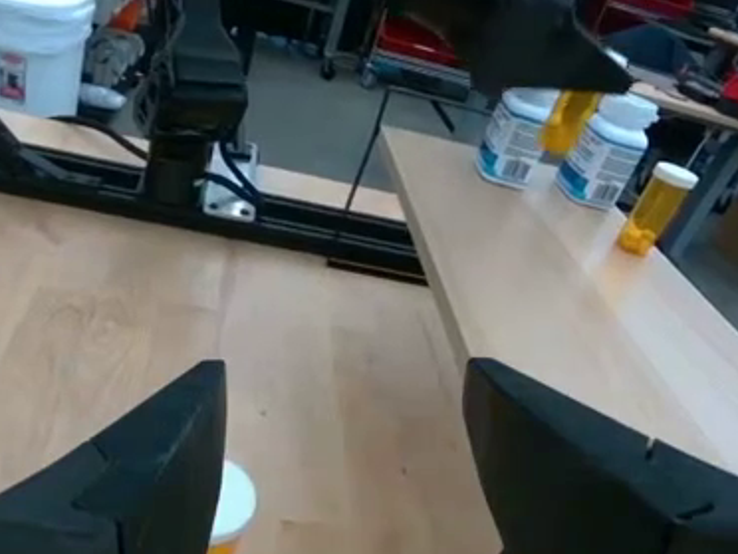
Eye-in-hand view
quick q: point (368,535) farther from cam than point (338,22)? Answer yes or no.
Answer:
No.
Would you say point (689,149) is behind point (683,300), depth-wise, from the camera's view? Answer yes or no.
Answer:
Yes.
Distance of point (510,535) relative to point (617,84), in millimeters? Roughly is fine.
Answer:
348
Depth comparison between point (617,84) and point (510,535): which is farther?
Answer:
point (617,84)
